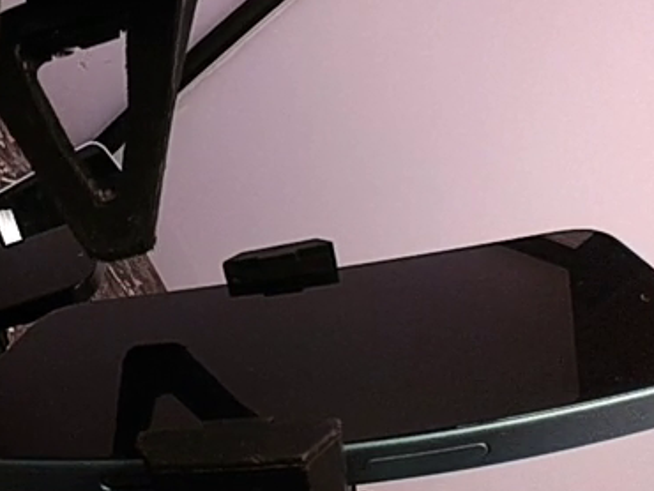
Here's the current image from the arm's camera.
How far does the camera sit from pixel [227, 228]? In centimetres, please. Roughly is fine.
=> ~86 centimetres
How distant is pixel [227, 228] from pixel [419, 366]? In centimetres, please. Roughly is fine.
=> ~78 centimetres
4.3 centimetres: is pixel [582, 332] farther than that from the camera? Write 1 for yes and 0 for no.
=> 1
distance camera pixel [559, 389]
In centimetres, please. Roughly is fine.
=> ~8 centimetres
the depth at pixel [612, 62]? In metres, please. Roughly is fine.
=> ~0.73 metres
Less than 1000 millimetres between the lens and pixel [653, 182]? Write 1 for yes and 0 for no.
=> 1
